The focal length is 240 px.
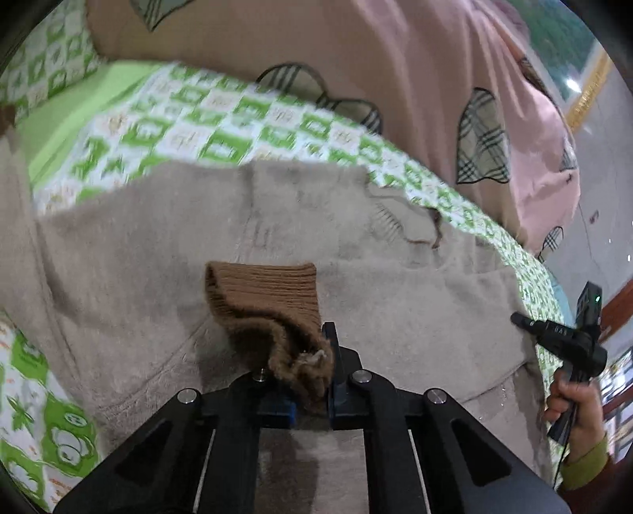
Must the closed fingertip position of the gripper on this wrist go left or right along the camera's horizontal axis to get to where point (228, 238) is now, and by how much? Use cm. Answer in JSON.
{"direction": "left", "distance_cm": 5.1}

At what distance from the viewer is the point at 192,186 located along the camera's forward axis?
146 millimetres

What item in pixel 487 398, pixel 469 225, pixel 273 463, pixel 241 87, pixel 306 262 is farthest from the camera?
pixel 469 225

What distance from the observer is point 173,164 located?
0.477 ft

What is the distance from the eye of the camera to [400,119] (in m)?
0.305

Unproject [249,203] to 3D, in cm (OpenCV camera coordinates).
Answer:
(-4.3, -4.4, 16.3)

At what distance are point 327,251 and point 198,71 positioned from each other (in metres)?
0.310

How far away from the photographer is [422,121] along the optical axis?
0.304 m

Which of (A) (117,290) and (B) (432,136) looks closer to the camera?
(A) (117,290)

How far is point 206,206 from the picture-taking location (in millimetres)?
146

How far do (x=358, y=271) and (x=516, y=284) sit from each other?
35.0 centimetres

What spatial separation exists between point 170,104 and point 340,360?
0.940 feet

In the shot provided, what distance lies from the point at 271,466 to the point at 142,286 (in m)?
0.120

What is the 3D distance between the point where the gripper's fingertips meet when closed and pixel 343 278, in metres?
0.053

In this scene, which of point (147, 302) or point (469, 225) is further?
point (469, 225)

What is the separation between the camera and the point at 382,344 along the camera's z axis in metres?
0.160

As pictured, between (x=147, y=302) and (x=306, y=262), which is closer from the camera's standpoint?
(x=147, y=302)

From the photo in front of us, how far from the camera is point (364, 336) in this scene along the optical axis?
15.6cm

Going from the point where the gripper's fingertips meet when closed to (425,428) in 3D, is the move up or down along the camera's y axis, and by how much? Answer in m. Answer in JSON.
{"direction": "down", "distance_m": 0.017}

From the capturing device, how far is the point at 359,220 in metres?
0.202

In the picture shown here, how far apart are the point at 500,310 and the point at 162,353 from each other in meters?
0.399

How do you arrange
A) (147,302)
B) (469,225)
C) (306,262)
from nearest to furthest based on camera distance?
(147,302) < (306,262) < (469,225)

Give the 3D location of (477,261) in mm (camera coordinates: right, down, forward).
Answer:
(237, -6, 292)

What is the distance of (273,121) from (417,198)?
217mm

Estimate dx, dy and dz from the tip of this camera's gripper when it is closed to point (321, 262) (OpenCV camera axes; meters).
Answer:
(0.007, -0.037, 0.035)

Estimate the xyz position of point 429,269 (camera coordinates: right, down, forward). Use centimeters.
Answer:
(12.1, 0.4, 23.2)

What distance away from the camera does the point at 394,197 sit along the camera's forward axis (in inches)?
10.30
